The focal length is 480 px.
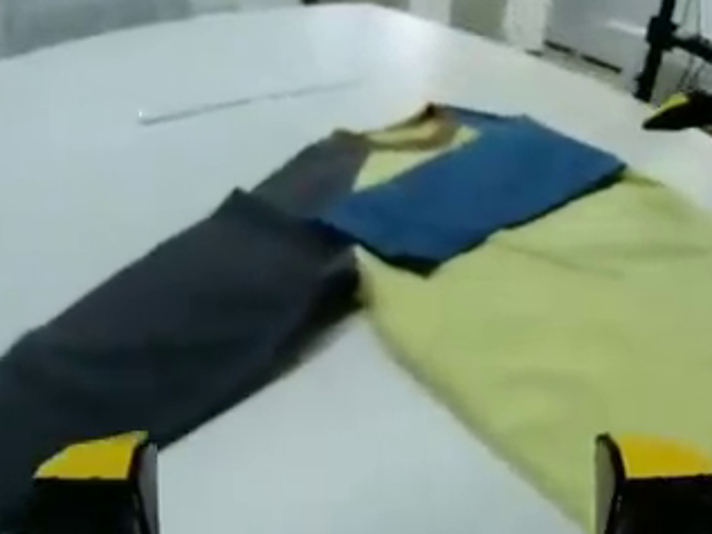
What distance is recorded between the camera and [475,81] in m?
0.620

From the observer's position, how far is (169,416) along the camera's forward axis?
0.671 feet

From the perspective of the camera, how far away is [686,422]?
201 millimetres

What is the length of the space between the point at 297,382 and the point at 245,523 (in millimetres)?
76

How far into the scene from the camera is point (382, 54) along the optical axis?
69.5 cm

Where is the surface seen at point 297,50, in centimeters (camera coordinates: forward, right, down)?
(68.7, -9.3, -33.7)

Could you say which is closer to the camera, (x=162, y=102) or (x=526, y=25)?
(x=162, y=102)

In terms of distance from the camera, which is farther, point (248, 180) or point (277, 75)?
point (277, 75)

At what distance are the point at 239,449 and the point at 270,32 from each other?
2.585 feet

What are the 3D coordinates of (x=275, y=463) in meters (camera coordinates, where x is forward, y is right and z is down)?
(0.195, -0.036, 0.086)

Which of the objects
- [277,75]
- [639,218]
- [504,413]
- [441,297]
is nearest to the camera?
[504,413]

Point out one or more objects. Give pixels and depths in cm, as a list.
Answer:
- grey sleeve [131,353]: 22.4 cm
- brown collar [423,131]: 45.3 cm
- broad white table [86,162]: 38.9 cm

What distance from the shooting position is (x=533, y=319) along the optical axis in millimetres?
261

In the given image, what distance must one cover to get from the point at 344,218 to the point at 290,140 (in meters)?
0.149

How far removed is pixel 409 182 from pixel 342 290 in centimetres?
14.3

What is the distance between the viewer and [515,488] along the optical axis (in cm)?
18.6

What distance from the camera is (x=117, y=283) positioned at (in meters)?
0.261

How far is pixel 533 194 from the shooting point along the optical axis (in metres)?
0.367
